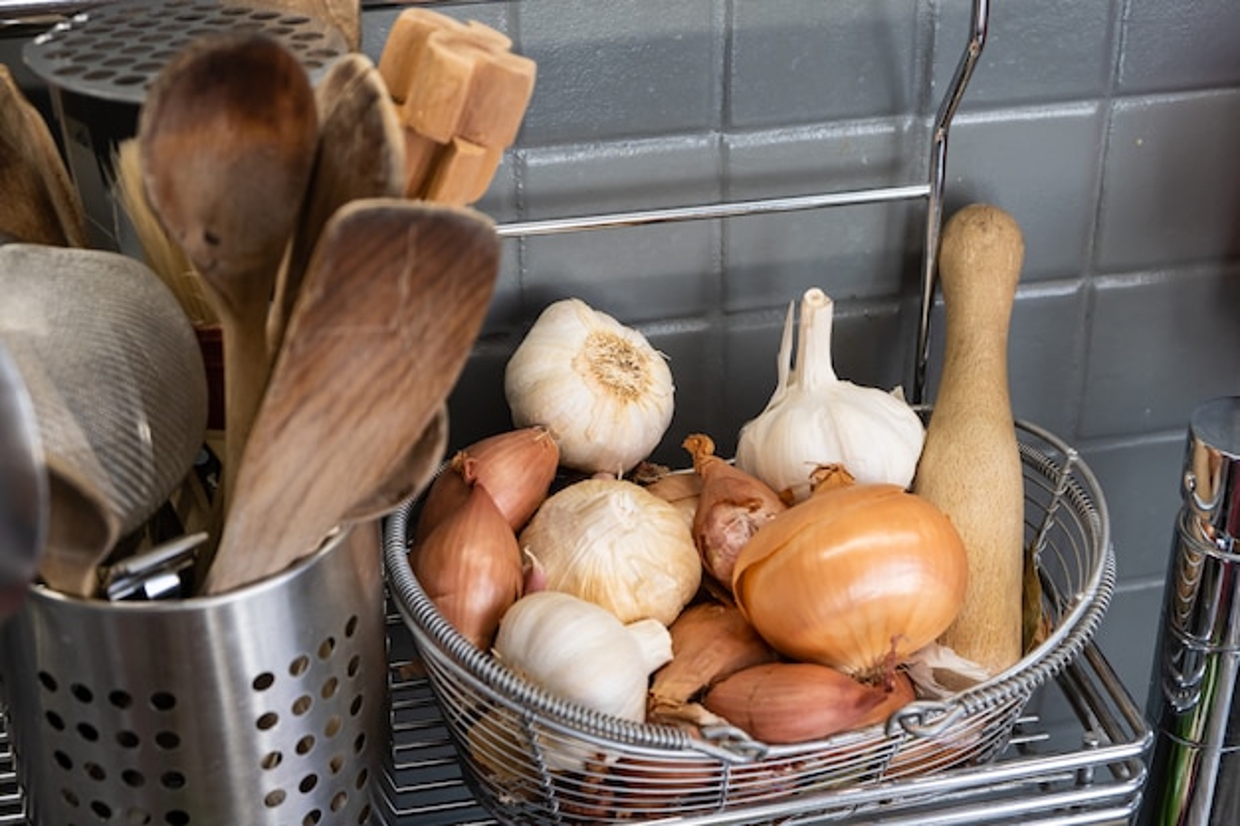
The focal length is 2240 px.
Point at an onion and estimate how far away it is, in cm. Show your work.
Pixel: (852, 577)
Opposite edges: (735, 595), (967, 563)
Apparent size = √((967 - 735)² + (595 - 563)²) = 234 px
Physical size ≈ 8.3 cm
Distance from the camera = focal length · physical size / apparent size = 2240 · 8.3 / 234 = 79.5 cm
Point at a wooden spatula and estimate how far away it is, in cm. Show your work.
Pixel: (355, 373)
Opposite edges: (220, 591), (446, 210)
Apparent size = √((446 - 220)² + (591 - 210)²) = 443 px
Physical size ≈ 13.0 cm
Distance from the camera = focal length · physical size / apparent size = 2240 · 13.0 / 443 = 65.7 cm
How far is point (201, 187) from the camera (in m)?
0.655
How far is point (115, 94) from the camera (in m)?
0.699
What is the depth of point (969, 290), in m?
0.938
